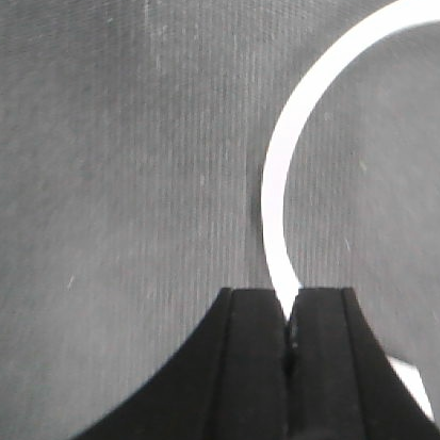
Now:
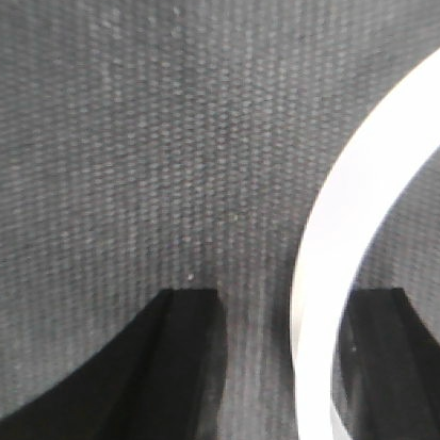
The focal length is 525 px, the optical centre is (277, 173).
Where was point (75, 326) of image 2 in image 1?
[135, 211]
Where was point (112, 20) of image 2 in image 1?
[163, 30]
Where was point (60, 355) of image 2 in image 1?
[125, 230]
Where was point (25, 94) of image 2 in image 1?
[114, 71]
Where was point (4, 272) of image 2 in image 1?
[95, 176]
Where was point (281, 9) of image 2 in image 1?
[252, 24]
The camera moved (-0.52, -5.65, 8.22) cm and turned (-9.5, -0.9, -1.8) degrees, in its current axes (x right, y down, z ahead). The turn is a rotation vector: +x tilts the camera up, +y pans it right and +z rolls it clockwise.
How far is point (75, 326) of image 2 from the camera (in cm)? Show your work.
Same point in image 1: (135, 211)
Lens distortion: small
Without the rotation = (135, 211) rotated by (9.5, 0.9, 1.8) degrees = (144, 119)
Shift in y = 119 - 326 = -207 px
Pixels from centre = 119 - 173 = -54 px
Depth = (focal length * move down - pixels from centre * move ahead) / shift = (525 * (-5.65) - (-54) * 8.22) / (-207) = (-2966.25 - (-443.88)) / (-207) = -2522.37 / (-207) = 12.2 cm
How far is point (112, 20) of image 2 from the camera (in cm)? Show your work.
Same point in image 1: (163, 30)
Lens distortion: small
Without the rotation = (163, 30) rotated by (9.5, 0.9, 1.8) degrees = (171, -72)
Shift in y = -72 - 20 = -92 px
Pixels from centre = -72 - 173 = -245 px
Depth = (focal length * move down - pixels from centre * move ahead) / shift = (525 * (-5.65) - (-245) * 8.22) / (-92) = (-2966.25 - (-2013.9)) / (-92) = -952.35 / (-92) = 10.4 cm
